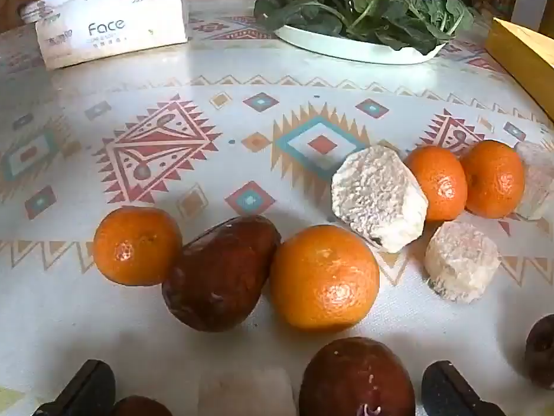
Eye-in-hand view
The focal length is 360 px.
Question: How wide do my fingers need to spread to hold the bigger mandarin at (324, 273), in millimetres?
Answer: About 34 millimetres

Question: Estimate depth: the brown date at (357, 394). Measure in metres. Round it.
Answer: About 0.08 metres

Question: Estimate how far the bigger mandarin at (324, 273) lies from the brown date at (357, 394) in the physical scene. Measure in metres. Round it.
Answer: About 0.04 metres

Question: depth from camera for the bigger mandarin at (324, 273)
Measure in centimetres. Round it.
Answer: About 10 centimetres

